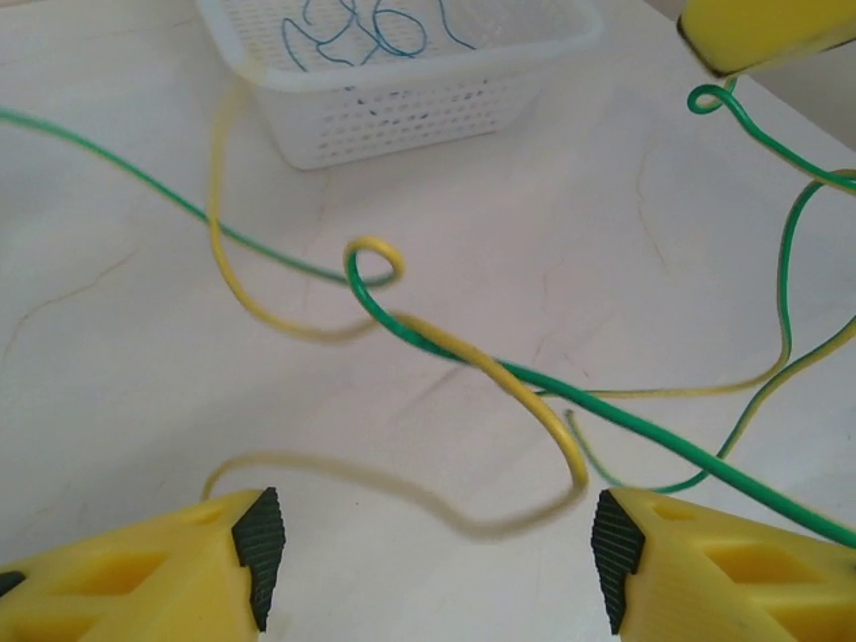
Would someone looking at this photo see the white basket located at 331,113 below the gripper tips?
No.
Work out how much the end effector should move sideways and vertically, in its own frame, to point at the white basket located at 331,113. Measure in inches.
Left by 2.5 inches, then up by 1.9 inches.
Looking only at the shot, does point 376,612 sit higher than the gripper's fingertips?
No.
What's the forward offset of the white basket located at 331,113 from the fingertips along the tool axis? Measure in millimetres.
~276 millimetres.
